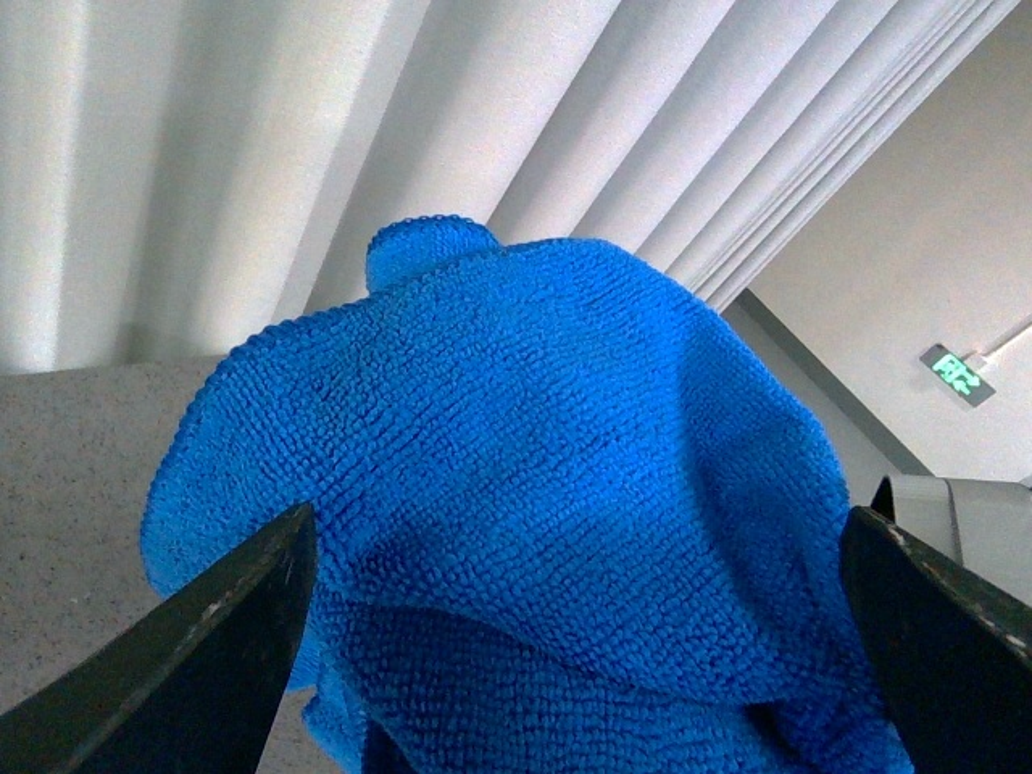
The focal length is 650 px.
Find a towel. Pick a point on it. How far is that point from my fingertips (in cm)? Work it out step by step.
Where the fingertips would meet: pixel (572, 532), depth ≈ 10.2 cm
Towel: pixel (532, 466), depth ≈ 11.5 cm
Ahead = object depth − fingertip depth = 11.5 − 10.2 = 1.3 cm
Right of the fingertips ≈ -0.6 cm
Down from the fingertips ≈ -0.9 cm
Distance = √(ahead² + right² + down²) = √(1.3² + (-0.6)² + (-0.9)²) = 1.7 cm
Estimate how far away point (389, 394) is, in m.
0.114
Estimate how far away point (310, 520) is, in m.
0.097
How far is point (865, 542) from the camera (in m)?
0.095
